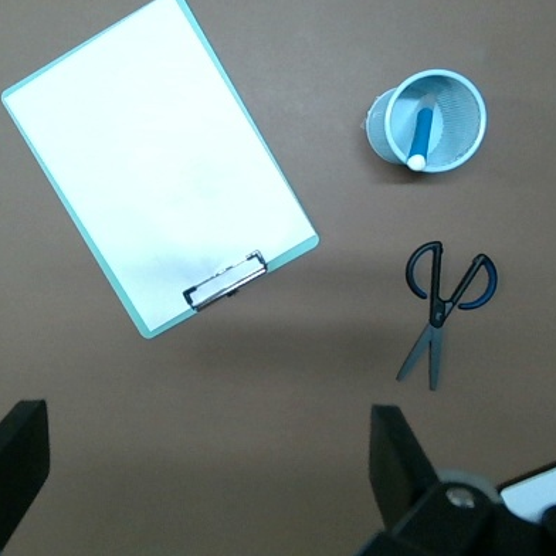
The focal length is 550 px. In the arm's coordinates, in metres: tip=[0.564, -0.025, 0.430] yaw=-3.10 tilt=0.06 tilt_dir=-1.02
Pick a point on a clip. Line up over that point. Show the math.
Clip: at (233, 278)
Going straight down, the gripper lands at: (248, 248)
Gap right in the picture ≈ -0.017 m
Gap up in the picture ≈ -0.031 m
Picture right, in the arm's axes = (cos(yaw), sin(yaw)) = (cos(-3.10), sin(-3.10)) = (-0.999, -0.042)
Picture up, in the arm's axes = (-sin(yaw), cos(yaw)) = (0.042, -0.999)
Move = gap right * picture right + gap up * picture up = -0.017 * (-0.999, -0.042) + (-0.031) * (0.042, -0.999) = (0.016, 0.032) m
Goal = tip + move = (0.564, -0.025) + (0.016, 0.032) = (0.580, 0.007) m
Distance to move = sqrt(0.016^2 + 0.032^2) = 0.036 m
Already lined up (within 0.02 m)? 0.036 >= 0.02, so no
